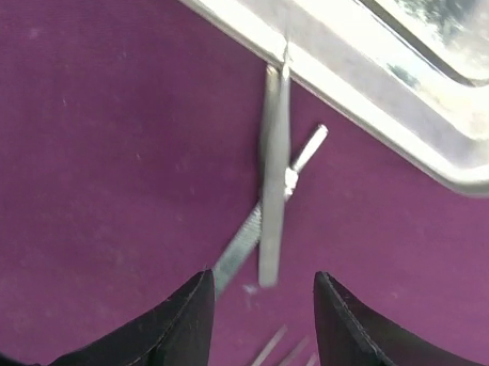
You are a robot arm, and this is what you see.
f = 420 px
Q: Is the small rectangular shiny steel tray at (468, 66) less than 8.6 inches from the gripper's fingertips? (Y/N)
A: Y
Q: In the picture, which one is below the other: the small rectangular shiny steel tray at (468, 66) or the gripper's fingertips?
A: the gripper's fingertips
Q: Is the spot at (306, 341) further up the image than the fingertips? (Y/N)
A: N
